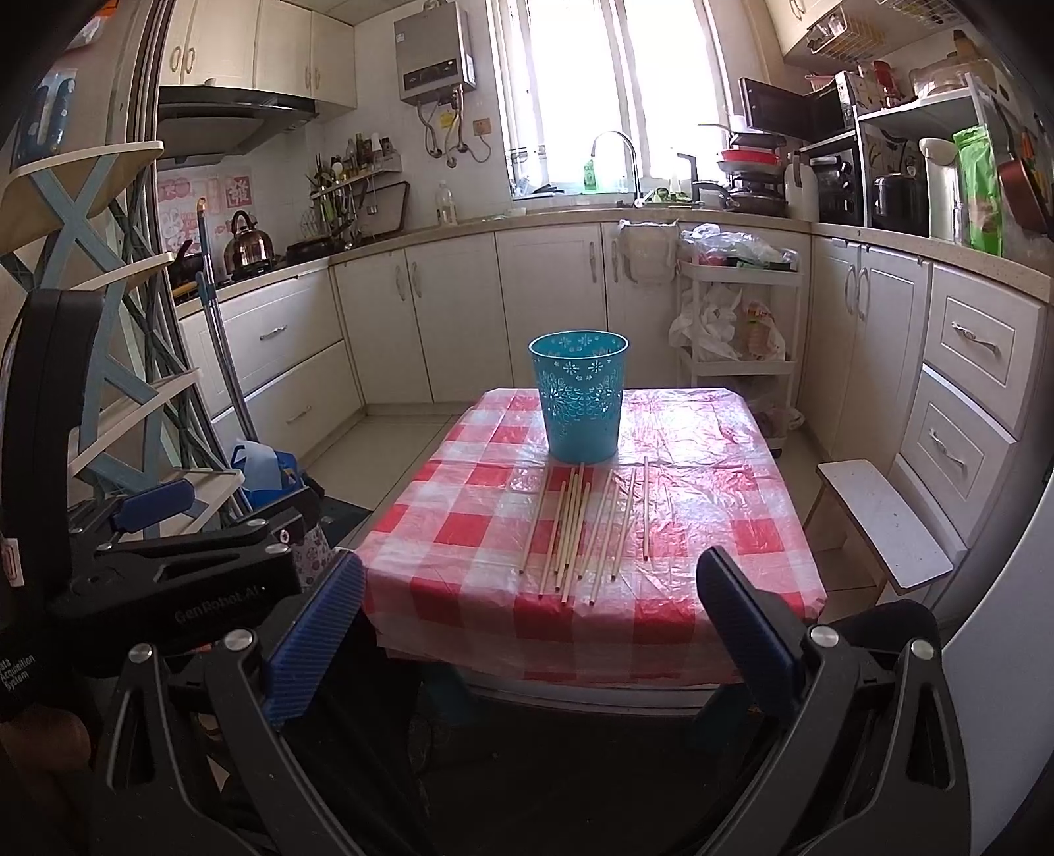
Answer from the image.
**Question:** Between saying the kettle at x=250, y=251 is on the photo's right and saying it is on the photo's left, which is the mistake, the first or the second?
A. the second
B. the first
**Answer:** B

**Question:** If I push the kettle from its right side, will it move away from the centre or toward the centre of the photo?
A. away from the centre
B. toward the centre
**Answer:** A

